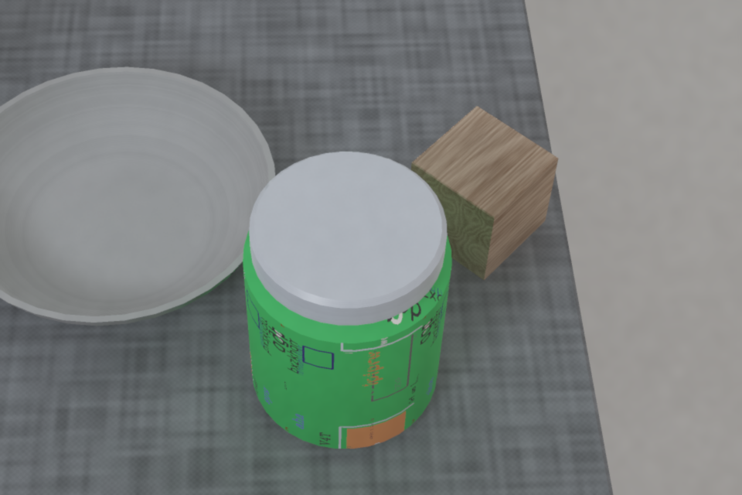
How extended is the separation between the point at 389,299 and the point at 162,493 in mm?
139

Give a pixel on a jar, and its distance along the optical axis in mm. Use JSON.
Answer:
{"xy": [346, 298], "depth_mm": 476}

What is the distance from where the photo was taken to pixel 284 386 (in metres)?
0.53

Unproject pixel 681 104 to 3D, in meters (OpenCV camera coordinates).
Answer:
(0.359, -0.166, 1.551)

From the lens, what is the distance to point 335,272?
48.3 cm

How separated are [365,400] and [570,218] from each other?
952 mm

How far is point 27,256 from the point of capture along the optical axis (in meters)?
0.61

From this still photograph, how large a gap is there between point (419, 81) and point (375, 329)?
9.06 inches

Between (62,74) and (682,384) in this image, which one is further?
(682,384)

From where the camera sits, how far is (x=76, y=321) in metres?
0.55

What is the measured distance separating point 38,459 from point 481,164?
22.7cm

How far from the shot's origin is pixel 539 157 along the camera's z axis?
59.7 centimetres

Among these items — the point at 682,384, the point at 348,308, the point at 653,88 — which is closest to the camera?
the point at 348,308

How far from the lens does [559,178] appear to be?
4.851ft

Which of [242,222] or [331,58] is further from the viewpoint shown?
[331,58]

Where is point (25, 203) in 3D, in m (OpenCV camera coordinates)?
(-0.161, -0.021, 0.623)

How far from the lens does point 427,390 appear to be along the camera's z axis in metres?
0.55

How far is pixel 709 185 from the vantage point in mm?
1479
